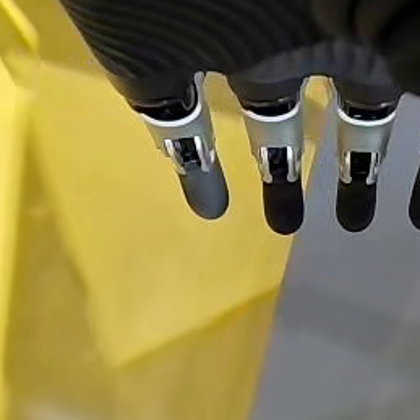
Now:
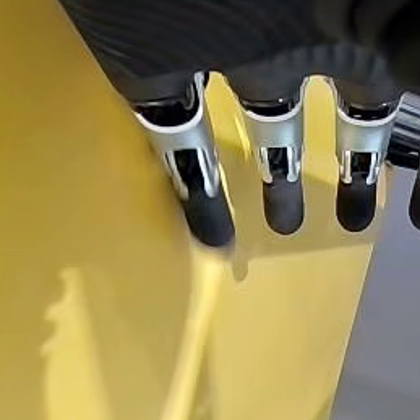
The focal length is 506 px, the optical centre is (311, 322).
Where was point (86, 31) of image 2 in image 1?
on the gripper
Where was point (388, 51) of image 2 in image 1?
on the gripper
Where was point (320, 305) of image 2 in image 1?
hidden
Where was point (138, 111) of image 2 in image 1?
on the gripper
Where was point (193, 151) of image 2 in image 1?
moved
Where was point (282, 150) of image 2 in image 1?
on the gripper
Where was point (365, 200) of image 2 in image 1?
on the gripper
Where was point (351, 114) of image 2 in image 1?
on the gripper
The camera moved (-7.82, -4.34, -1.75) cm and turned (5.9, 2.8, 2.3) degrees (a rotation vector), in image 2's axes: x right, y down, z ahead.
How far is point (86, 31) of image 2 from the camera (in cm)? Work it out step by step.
In image 1: it moves with the camera, so can't triangulate
Depth by eye ≈ 8.4 cm
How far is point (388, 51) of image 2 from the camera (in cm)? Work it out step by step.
In image 1: it moves with the camera, so can't triangulate
Depth by eye ≈ 6.2 cm
